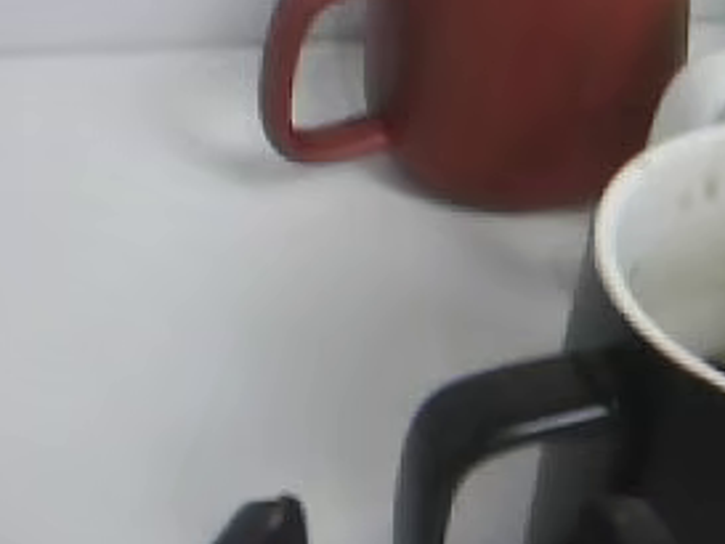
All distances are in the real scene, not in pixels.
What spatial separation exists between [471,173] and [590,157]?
0.105 ft

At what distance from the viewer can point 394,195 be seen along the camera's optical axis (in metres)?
0.363

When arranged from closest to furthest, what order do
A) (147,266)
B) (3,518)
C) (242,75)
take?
1. (3,518)
2. (147,266)
3. (242,75)

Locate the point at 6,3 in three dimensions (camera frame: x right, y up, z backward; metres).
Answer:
(-0.113, 0.086, -0.420)

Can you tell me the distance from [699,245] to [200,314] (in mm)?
130

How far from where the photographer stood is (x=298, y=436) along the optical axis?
28.7 centimetres

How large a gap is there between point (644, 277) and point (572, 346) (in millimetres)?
34

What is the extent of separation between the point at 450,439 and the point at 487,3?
0.510ft

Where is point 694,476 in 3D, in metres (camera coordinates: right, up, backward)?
(0.047, -0.029, -0.183)

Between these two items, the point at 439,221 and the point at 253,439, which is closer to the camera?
the point at 253,439

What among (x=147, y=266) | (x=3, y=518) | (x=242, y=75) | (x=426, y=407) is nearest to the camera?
(x=426, y=407)

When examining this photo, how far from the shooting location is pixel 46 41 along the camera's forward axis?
430 mm

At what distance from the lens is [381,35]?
1.151 ft

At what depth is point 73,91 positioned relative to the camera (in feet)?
1.354

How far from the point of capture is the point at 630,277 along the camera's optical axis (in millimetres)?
235

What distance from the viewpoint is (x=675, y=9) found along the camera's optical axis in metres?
0.336

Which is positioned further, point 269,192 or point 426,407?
point 269,192

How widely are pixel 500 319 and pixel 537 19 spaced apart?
0.074m

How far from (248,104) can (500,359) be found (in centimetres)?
13.9

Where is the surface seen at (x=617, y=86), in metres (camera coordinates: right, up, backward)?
(0.066, 0.048, -0.333)

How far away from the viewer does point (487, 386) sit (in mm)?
197

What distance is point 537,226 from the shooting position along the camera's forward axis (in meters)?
0.351

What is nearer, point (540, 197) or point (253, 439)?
point (253, 439)
